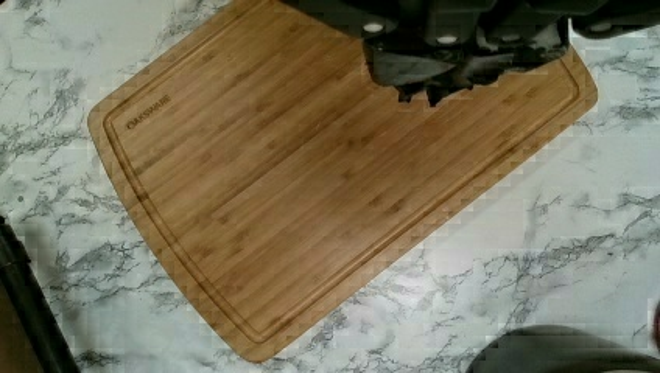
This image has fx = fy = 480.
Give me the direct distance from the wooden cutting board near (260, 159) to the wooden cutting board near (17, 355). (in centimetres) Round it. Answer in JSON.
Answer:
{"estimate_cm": 25}
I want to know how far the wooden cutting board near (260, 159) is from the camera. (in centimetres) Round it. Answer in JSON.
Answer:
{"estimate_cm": 45}
